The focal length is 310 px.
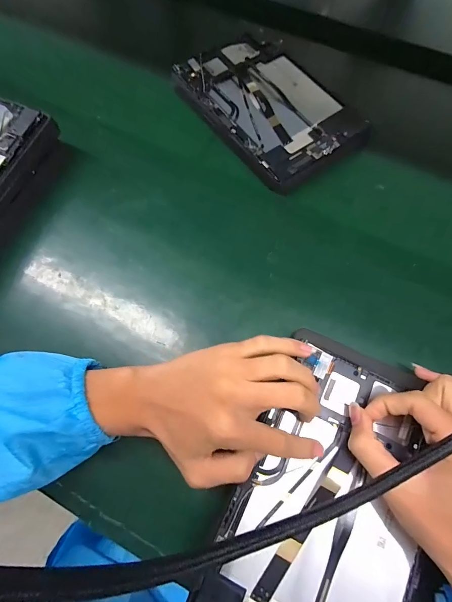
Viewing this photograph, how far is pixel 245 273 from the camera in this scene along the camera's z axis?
347mm

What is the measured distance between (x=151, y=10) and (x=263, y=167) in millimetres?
1471

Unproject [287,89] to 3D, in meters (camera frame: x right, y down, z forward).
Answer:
(0.082, -0.281, 0.408)

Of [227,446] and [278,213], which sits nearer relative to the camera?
[227,446]

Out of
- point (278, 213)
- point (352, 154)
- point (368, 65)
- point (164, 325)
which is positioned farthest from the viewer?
point (368, 65)

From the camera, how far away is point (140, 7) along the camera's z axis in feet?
4.254

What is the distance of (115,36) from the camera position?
52.47 inches

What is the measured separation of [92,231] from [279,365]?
276mm

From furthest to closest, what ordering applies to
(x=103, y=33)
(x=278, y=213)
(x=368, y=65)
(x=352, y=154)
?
1. (x=103, y=33)
2. (x=368, y=65)
3. (x=352, y=154)
4. (x=278, y=213)

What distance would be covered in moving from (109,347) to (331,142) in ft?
1.164

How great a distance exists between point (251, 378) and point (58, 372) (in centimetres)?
16.6

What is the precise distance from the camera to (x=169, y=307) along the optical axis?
33.6 cm

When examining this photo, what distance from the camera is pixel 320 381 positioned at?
11.07 inches

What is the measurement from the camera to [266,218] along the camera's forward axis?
365mm

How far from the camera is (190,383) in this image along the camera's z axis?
249 mm

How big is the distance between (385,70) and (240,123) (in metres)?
0.793

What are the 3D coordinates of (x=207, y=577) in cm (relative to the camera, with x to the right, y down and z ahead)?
(-1.5, 21.4, 23.7)

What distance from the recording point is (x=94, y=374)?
10.70 inches

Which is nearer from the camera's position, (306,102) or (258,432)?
(258,432)

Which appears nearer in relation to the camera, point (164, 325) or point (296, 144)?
point (164, 325)

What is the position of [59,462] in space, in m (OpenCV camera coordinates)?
(-0.143, 0.139, 0.263)

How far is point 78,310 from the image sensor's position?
0.339 meters

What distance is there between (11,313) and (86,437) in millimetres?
188
